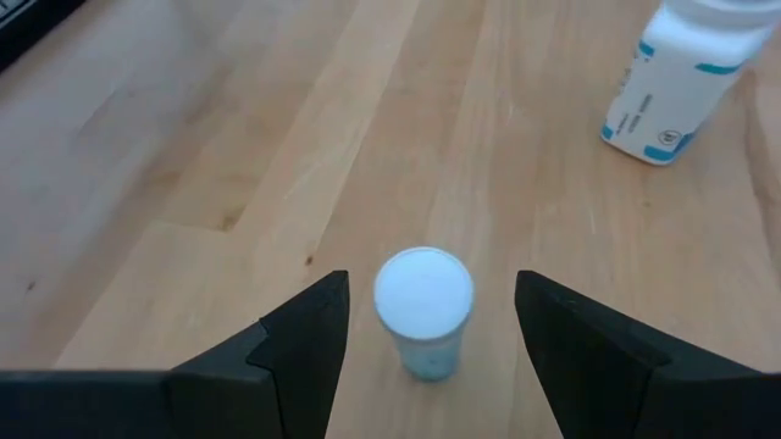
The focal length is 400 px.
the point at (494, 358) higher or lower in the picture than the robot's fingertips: lower
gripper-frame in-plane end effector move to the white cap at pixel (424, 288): left by 0.2 cm / up by 0.4 cm
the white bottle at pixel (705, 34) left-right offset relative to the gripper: right by 10.2 cm
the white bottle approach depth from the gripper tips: 5.9 cm
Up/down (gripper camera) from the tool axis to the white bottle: up
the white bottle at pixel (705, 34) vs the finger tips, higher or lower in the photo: higher
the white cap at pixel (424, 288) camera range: 10.3 cm
